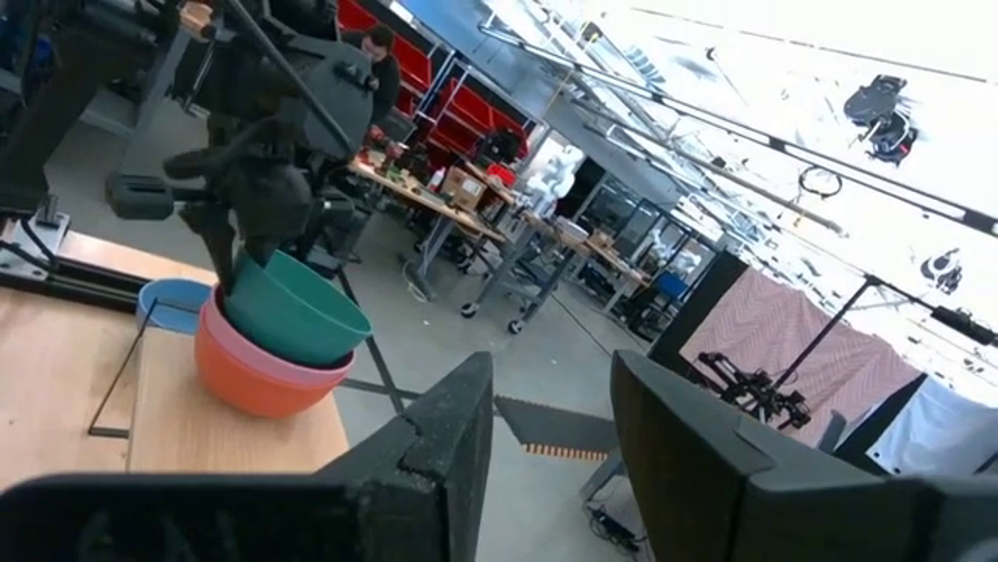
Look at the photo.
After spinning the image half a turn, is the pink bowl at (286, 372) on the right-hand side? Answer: Yes.
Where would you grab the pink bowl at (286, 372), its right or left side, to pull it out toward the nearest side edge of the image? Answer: Left.
